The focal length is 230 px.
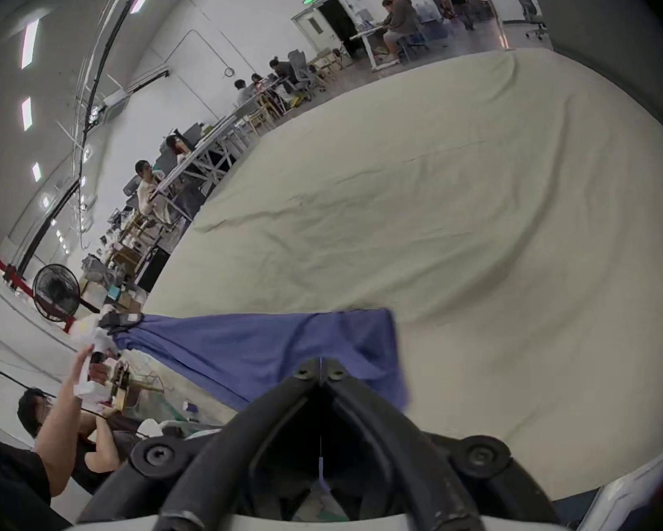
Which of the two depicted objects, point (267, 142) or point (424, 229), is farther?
point (267, 142)

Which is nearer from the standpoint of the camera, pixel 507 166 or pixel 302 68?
pixel 507 166

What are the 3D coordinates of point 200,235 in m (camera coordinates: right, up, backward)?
(-0.536, 0.119, -0.853)

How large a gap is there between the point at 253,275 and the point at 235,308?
0.085 m

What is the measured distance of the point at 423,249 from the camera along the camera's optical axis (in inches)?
12.40

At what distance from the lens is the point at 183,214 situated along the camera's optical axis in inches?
88.05

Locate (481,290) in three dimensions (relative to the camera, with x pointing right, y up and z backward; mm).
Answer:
(177, -30, -240)

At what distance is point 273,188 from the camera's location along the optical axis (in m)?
0.704

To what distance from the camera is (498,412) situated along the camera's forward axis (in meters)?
0.161

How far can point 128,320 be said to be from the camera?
35.8 cm

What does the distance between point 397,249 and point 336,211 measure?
0.583 ft

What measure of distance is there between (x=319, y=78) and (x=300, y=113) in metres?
1.099

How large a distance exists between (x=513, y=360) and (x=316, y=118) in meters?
1.163

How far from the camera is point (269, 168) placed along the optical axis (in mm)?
854

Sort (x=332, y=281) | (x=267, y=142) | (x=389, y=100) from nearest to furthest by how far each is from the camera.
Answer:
(x=332, y=281) → (x=389, y=100) → (x=267, y=142)

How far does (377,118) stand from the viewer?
0.642 meters

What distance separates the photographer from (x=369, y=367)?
254mm

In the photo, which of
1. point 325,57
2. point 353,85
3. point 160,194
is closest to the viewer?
point 160,194

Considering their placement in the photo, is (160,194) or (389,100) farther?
(160,194)

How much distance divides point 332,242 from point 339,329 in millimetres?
176

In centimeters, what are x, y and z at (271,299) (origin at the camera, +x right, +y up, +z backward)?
(-11.0, -6.4, -41.9)

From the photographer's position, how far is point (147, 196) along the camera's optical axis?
190.9 cm

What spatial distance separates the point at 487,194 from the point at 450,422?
31.4 centimetres
